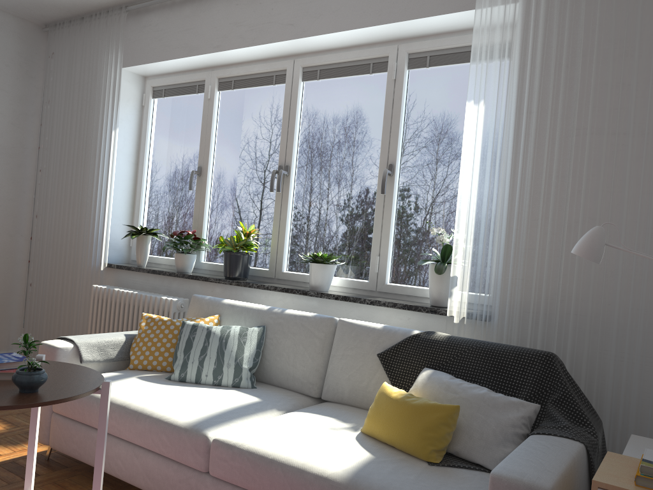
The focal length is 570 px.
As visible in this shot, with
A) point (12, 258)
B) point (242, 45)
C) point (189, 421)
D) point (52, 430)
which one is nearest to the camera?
point (189, 421)

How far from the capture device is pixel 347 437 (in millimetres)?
2164

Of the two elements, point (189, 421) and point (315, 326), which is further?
point (315, 326)

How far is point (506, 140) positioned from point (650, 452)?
152cm

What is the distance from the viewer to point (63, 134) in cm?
462

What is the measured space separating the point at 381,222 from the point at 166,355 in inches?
55.4

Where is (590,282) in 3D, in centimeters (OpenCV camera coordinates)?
(113, 12, 242)

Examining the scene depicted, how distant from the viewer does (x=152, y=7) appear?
4.21 metres

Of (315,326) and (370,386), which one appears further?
(315,326)

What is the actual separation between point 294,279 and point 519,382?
1.72 m

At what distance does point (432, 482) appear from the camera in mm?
1824

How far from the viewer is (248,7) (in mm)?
3682

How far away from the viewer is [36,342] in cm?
471

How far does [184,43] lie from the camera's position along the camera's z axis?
4.00 m

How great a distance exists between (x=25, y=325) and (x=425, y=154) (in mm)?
3693

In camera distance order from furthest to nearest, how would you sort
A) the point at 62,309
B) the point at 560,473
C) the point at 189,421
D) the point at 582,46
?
the point at 62,309 > the point at 582,46 > the point at 189,421 > the point at 560,473

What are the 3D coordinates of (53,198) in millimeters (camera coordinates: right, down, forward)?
(-2248, -462, 4653)

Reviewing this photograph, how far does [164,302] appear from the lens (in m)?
3.69

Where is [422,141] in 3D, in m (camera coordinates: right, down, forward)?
(0.55, -0.65, 3.24)

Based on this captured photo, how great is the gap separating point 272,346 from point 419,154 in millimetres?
1364

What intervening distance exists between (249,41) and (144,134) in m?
1.36

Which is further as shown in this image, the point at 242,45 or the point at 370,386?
the point at 242,45

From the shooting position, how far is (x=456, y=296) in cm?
273
